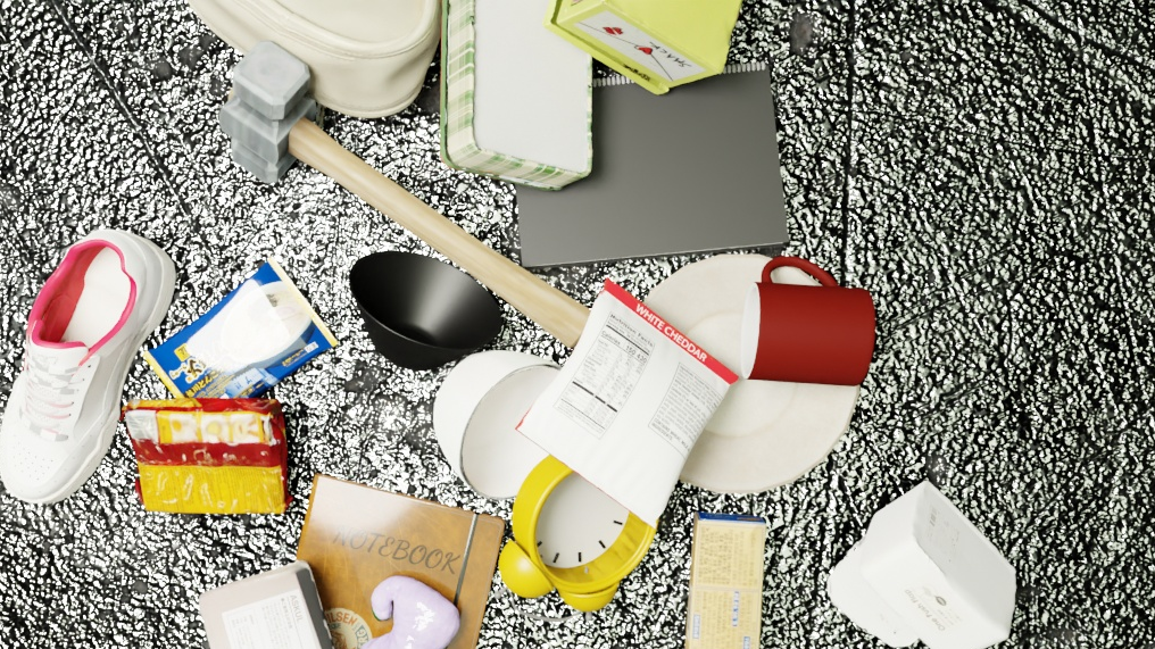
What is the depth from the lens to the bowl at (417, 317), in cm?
81.9
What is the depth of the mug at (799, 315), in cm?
78.5
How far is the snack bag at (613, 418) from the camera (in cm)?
77.9
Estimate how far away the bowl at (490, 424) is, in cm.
80.6
